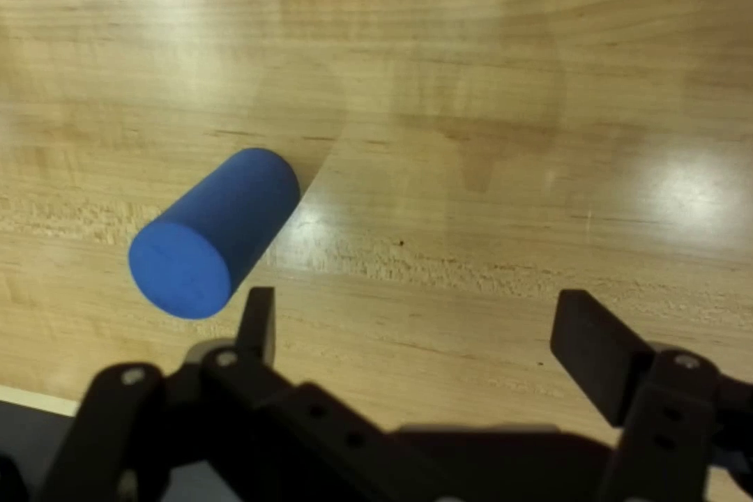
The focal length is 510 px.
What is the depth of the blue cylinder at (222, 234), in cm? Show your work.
Real span ~ 3.3 cm
Opposite edges: (176, 200), (257, 260)
Span in pixels = sqrt((257 - 176)**2 + (260 - 200)**2) = 101 px
Depth = focal length * real span / span in pixels = 510 * 3.3 / 101 = 16.7 cm
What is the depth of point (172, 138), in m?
0.232
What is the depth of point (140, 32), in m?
0.213
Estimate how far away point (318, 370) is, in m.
0.270
